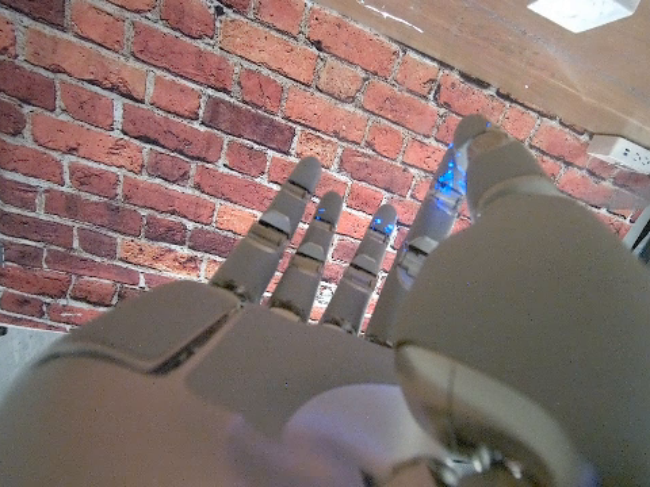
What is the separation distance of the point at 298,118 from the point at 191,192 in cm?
28.6

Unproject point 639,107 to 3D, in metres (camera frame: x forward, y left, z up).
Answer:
(0.457, -0.530, 0.212)

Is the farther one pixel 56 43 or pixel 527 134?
pixel 527 134

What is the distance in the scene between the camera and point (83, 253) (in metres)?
0.762

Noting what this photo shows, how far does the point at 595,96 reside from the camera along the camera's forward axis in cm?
48.8

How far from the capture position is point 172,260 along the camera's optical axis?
0.779 meters

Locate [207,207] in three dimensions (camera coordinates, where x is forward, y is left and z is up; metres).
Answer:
(0.730, 0.264, 0.075)

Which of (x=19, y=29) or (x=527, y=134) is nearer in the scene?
(x=19, y=29)

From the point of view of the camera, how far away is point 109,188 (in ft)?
2.320

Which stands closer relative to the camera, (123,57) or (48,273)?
(123,57)

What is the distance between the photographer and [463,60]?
0.576m

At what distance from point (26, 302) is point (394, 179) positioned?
3.028 feet

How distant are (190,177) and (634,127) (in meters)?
0.941

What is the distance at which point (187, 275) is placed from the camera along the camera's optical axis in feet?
2.606

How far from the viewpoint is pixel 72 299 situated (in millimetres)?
805

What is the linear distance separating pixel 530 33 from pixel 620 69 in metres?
0.135

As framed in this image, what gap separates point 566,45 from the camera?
0.369 meters

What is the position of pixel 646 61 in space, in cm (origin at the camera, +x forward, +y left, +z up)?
(33.0, -39.0, 20.4)

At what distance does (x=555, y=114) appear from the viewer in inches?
26.35

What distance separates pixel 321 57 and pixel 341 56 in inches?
1.63

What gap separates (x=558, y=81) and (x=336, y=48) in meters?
0.416
